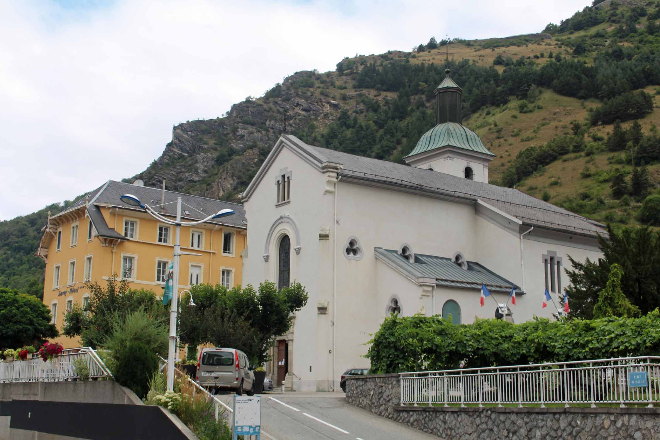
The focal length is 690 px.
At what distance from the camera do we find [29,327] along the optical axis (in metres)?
43.6

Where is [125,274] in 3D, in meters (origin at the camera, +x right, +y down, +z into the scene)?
(-13.73, 3.65, 46.62)

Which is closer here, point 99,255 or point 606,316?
point 606,316

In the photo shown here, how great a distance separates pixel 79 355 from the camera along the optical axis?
21.0 meters

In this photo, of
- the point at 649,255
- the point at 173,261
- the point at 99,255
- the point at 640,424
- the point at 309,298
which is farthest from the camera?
the point at 99,255

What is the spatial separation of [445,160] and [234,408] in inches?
1612

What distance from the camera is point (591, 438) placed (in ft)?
46.7

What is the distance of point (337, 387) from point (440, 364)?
38.2 ft

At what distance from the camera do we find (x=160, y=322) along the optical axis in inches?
920

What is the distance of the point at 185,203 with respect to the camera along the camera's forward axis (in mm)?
55031

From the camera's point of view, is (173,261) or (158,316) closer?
(173,261)

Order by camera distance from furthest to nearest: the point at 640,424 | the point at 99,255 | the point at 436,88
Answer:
the point at 436,88, the point at 99,255, the point at 640,424

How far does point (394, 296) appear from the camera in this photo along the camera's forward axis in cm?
3341

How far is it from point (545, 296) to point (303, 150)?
1583 cm

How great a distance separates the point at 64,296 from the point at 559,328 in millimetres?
40270

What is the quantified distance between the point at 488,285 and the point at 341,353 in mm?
8864

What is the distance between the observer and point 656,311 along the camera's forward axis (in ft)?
53.8

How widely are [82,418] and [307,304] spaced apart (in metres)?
15.7

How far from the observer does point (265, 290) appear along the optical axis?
100 ft

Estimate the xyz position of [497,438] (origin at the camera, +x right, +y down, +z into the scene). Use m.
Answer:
(4.01, 5.25, 16.67)

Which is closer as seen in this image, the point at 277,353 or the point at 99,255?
the point at 277,353

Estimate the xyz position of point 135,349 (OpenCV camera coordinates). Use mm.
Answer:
(-5229, 3474, 18641)

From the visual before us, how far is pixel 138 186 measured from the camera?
54.5 m
